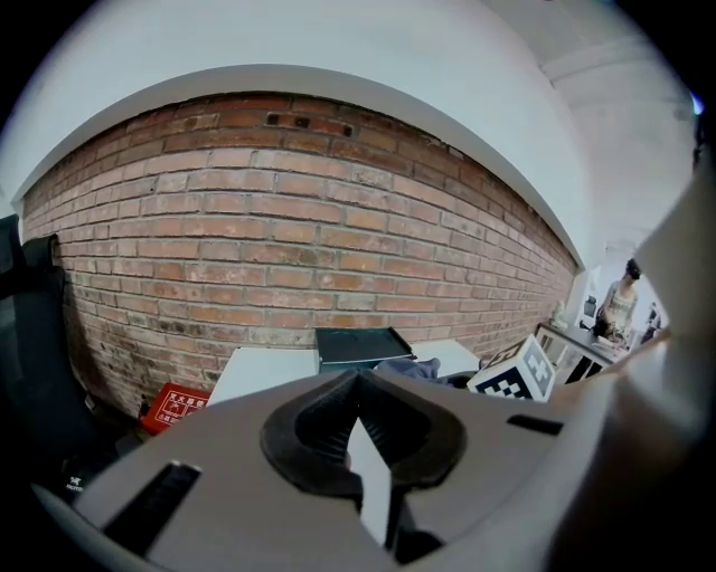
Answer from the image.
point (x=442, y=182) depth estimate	18.1 in
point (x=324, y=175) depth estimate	14.9 in
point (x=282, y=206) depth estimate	14.7 in
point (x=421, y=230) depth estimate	19.1 in
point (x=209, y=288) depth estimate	14.6 in
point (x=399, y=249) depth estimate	19.0 in
